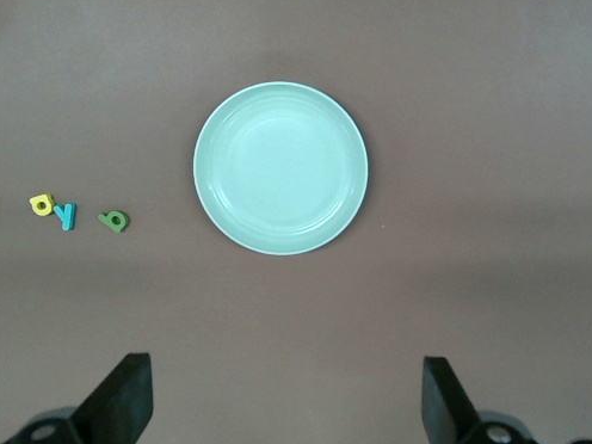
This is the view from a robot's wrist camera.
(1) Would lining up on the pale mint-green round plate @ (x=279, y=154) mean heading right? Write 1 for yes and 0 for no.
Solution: 0
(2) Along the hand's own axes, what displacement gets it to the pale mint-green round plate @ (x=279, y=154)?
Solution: left 0.034 m, up 0.067 m, forward 0.387 m
